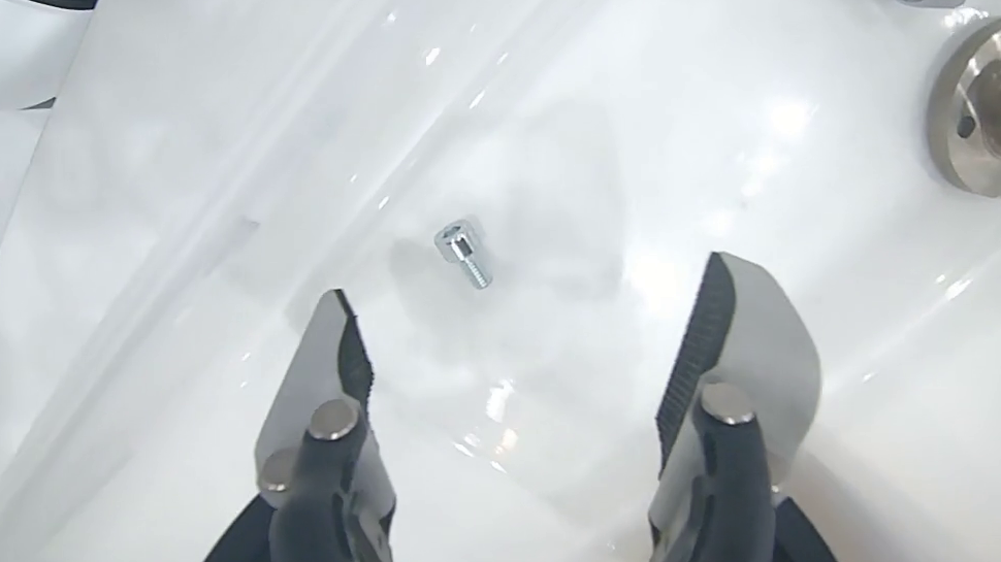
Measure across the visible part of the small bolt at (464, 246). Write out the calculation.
Physical size ≈ 2.4 cm
Endpoints: (448, 225), (492, 280)
Size in pixels = √((492 - 448)² + (280 - 225)²) = 70 px
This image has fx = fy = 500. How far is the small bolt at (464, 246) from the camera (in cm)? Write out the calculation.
Depth = focal length · physical size / size in pixels = 500 · 2.4 / 70 = 17.1 cm
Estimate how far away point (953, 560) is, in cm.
24.5
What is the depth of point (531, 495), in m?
0.207
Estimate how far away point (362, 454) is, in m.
0.081
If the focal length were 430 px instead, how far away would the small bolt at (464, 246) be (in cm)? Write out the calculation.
Depth = focal length · physical size / size in pixels = 430 · 2.4 / 70 = 14.7 cm
